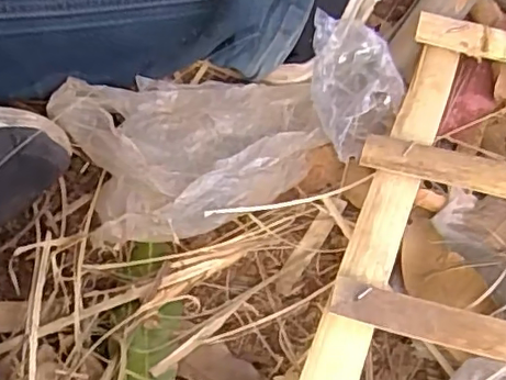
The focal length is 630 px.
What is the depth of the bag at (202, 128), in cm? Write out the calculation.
Edge pixels: (88, 157), (401, 76)
Physical size ≈ 25.7 cm
Size in the image = sqrt((401 - 88)^2 + (157 - 76)^2) = 323 px
Distance = focal length * physical size / size in the image = 630 * 25.7 / 323 = 50.1 cm
